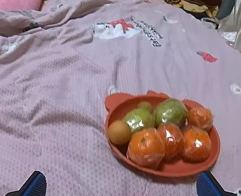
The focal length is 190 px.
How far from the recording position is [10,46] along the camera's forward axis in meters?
0.316

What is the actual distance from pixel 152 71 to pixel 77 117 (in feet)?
0.587

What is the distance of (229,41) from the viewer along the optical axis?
1278mm

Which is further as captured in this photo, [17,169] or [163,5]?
[163,5]

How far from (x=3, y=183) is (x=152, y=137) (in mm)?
160

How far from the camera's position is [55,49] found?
36.1cm

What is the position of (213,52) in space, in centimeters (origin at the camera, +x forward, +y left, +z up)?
(49.2, -26.9, 14.0)

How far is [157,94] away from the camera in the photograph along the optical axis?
287 millimetres

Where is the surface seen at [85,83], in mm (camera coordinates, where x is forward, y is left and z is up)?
(288, 54, 24)

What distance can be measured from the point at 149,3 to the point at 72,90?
0.764m

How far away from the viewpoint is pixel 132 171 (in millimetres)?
192

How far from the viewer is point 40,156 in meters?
0.187

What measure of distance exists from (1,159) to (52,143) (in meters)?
0.064

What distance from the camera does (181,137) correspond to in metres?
0.207

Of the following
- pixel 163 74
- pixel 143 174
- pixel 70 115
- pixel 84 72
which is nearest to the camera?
pixel 143 174

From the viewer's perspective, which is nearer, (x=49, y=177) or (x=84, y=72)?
(x=49, y=177)

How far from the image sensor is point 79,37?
40.9 centimetres

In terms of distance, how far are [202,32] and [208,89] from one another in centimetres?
40.7

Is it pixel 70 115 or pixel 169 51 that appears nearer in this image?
pixel 70 115

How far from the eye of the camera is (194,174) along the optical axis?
0.184 meters

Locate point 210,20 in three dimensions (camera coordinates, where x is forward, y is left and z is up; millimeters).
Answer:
(1511, -824, 746)

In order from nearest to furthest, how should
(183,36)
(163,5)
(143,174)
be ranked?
(143,174) < (183,36) < (163,5)

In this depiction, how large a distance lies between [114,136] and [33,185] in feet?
0.376
